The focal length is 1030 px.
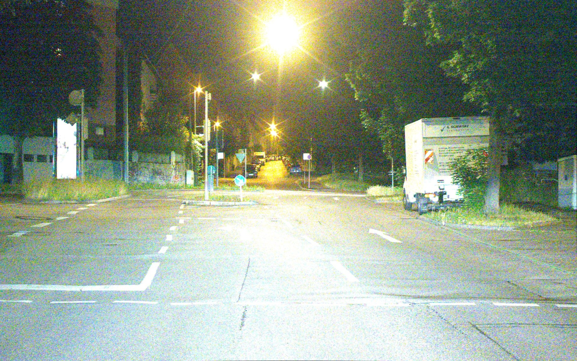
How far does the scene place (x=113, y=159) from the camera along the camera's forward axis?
67.8 m

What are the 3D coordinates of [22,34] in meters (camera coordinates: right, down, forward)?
(-12.70, -6.81, 49.59)

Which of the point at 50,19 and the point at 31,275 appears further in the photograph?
the point at 50,19

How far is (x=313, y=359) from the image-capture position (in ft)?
26.9

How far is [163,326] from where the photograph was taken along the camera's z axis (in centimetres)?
1006

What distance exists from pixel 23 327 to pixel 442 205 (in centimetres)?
2308

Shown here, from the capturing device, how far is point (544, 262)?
17.1 m

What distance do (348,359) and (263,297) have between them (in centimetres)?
391

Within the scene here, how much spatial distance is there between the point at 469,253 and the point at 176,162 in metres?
55.0

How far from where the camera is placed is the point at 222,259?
16.9m

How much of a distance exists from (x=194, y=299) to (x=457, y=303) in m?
3.05

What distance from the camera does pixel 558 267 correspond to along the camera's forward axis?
16.1m

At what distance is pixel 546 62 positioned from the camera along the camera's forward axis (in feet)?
85.2

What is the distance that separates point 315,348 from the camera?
8.70 metres

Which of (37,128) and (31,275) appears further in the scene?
(37,128)

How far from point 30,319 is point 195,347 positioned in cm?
236

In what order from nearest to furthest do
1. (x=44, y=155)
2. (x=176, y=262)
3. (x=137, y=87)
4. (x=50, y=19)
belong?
(x=176, y=262)
(x=50, y=19)
(x=44, y=155)
(x=137, y=87)

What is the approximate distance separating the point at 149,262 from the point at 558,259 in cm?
691

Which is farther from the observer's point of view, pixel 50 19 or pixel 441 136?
pixel 50 19

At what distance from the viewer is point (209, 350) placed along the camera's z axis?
862 centimetres

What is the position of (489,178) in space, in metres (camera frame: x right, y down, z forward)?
(5.71, 0.05, 29.05)

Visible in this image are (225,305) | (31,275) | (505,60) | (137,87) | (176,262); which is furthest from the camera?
(137,87)

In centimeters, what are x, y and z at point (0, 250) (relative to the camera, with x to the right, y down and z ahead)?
(-504, 128, 1810)
